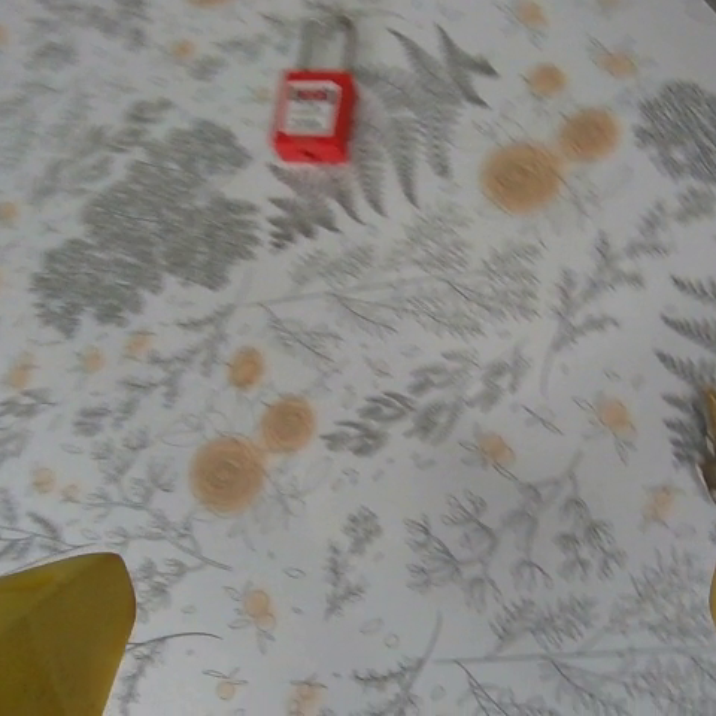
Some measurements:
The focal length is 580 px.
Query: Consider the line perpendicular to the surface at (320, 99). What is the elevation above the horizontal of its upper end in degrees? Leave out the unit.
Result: 89
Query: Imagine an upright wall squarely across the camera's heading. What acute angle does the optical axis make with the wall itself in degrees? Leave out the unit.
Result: 19
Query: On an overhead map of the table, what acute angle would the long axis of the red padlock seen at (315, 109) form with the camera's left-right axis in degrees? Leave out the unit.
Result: 86
